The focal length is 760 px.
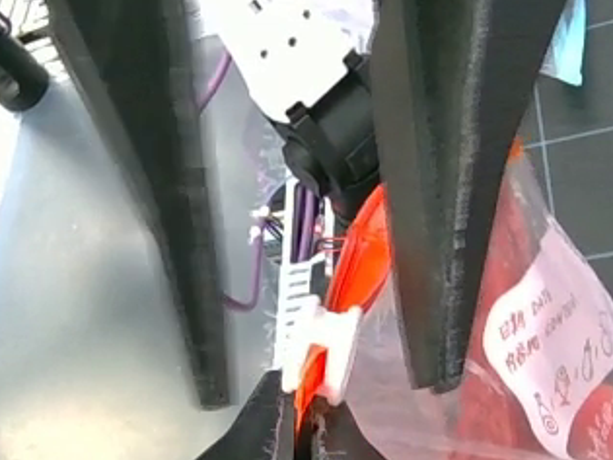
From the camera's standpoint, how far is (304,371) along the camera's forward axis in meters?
0.122

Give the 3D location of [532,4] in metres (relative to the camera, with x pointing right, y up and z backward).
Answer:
(0.028, 0.027, -0.095)

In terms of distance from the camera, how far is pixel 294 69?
47.6 centimetres

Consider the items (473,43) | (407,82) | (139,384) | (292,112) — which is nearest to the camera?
(473,43)

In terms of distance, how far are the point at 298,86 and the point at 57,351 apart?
0.347 metres

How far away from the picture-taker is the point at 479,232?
11.0 cm

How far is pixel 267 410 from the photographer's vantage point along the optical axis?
116 mm

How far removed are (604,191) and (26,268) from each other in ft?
1.728

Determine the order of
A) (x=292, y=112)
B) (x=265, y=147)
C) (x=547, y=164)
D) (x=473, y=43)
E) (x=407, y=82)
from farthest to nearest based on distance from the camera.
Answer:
(x=265, y=147)
(x=547, y=164)
(x=292, y=112)
(x=407, y=82)
(x=473, y=43)

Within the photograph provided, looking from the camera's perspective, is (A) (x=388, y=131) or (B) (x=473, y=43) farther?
(A) (x=388, y=131)

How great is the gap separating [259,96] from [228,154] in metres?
0.229

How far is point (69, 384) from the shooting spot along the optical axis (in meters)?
0.640

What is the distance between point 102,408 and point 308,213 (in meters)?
0.232

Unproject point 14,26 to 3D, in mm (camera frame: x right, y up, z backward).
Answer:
(-368, 255, -984)

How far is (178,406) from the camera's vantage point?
1.915 ft

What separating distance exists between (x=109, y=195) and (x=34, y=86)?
0.673ft

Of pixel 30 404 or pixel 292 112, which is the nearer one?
pixel 292 112

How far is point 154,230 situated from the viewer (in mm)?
104

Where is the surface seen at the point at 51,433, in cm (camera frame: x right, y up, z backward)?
(-21.1, -16.9, -62.0)

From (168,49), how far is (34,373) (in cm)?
62.6

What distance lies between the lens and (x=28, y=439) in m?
0.628

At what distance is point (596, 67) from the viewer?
593 mm

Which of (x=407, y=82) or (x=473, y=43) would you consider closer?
(x=473, y=43)
